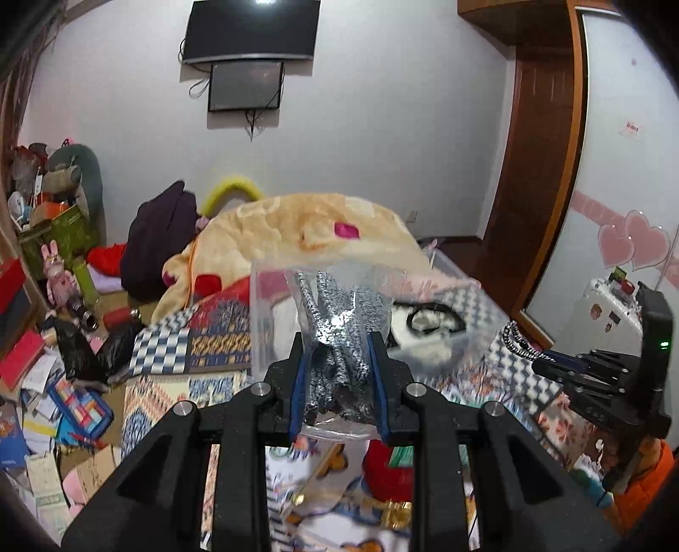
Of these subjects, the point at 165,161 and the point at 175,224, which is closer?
the point at 175,224

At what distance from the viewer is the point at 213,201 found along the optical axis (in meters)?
1.403

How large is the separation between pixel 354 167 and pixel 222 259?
4.069ft

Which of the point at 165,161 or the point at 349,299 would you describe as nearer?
the point at 349,299

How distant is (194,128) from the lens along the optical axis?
114.1cm

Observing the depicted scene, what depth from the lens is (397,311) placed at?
330mm

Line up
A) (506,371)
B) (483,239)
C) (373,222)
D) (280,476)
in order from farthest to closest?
1. (483,239)
2. (373,222)
3. (506,371)
4. (280,476)

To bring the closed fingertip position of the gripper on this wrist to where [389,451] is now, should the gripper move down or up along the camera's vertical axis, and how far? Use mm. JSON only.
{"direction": "down", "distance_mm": 118}

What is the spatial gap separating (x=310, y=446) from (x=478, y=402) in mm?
183

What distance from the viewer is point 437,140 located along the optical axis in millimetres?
1682

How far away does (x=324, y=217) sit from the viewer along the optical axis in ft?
2.728

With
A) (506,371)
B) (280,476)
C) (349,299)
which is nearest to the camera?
(349,299)

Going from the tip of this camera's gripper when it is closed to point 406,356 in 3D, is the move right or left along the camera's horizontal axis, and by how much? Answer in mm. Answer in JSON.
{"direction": "right", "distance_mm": 57}

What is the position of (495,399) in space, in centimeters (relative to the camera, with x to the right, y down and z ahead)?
(17.9, 14.4, 23.6)

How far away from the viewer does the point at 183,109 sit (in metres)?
1.054

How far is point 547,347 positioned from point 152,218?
193.9 centimetres

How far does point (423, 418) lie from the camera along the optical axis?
2.58 inches

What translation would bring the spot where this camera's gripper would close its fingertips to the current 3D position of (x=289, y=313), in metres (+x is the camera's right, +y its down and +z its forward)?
(-0.056, 0.009, 0.158)

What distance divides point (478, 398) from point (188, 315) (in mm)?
471

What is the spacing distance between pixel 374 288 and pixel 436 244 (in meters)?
1.613

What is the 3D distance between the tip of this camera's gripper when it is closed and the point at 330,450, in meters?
0.136

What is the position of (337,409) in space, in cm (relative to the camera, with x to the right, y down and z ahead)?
(-0.1, 5.9, 10.4)

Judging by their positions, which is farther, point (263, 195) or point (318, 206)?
point (263, 195)

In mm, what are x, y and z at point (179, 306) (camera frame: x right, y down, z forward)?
(-364, 74, 510)

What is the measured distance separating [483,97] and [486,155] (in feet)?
1.800

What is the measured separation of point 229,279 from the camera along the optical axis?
60.7cm

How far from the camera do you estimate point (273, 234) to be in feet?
2.527
